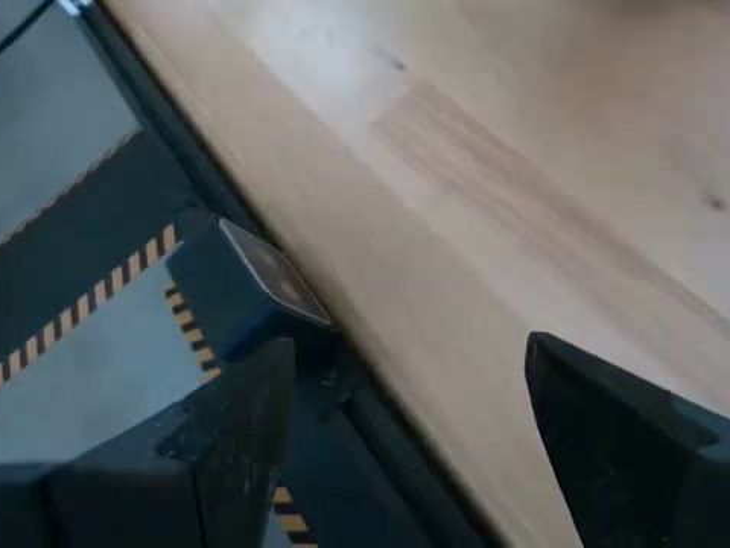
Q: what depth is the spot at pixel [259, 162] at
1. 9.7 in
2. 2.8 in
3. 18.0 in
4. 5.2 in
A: 1.
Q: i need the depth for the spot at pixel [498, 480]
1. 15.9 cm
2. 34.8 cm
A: 1.
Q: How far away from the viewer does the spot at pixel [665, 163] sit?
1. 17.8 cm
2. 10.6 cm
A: 1.
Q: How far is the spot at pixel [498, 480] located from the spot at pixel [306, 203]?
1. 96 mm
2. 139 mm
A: 2.
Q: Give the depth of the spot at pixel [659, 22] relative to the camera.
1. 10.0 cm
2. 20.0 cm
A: 2.
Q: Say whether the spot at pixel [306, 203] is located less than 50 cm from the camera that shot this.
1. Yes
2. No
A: 1.
